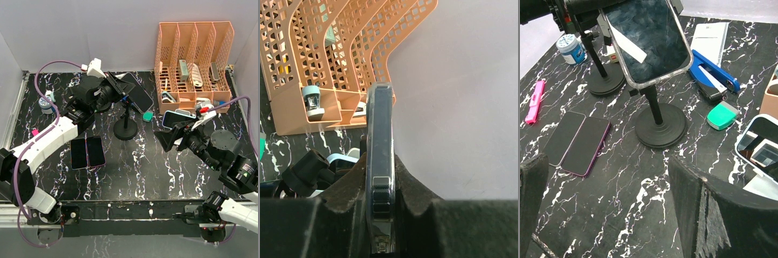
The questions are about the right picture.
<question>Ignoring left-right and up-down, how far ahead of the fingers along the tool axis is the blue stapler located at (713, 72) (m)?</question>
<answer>0.344 m</answer>
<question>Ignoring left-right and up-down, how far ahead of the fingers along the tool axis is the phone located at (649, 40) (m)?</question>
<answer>0.149 m</answer>
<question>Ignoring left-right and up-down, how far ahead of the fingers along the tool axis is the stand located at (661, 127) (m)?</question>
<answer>0.239 m</answer>
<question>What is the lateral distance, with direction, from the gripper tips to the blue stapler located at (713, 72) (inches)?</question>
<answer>8.7 in right</answer>
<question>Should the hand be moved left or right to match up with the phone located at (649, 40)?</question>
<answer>Right</answer>
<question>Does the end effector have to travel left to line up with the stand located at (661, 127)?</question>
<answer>No</answer>
